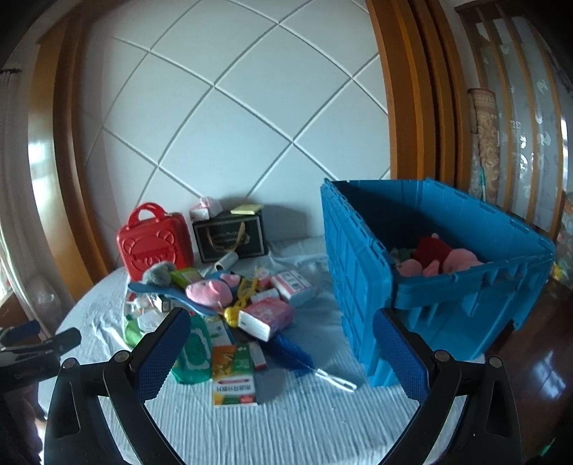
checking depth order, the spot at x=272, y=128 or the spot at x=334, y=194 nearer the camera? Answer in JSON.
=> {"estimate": "spot at x=334, y=194"}
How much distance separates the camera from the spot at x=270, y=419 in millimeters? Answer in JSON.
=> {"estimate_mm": 314}
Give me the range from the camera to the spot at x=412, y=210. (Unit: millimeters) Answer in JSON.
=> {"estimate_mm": 698}
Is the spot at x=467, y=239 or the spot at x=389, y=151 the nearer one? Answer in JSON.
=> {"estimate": "spot at x=467, y=239"}
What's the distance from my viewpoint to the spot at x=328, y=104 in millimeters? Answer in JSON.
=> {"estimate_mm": 783}
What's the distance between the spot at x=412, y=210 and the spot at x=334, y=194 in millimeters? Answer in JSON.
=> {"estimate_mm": 431}
